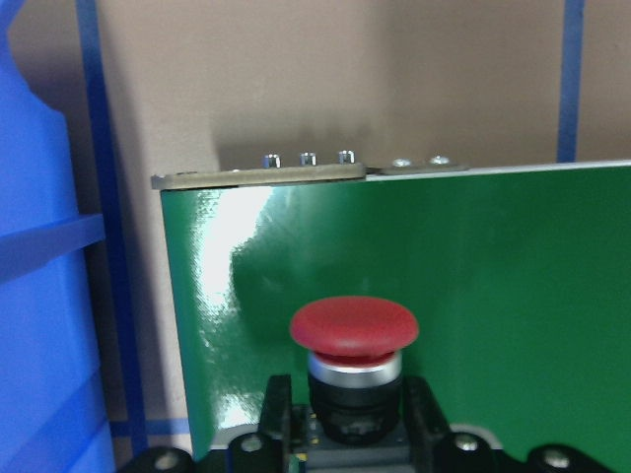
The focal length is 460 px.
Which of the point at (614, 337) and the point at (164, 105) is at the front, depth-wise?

the point at (614, 337)

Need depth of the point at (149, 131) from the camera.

9.2 in

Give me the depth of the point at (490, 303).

7.1 in

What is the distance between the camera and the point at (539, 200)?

6.8 in

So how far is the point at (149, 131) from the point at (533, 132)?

7.8 in

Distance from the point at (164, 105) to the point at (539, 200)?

7.1 in

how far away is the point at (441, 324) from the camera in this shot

7.1 in

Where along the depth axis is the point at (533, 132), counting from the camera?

9.3 in

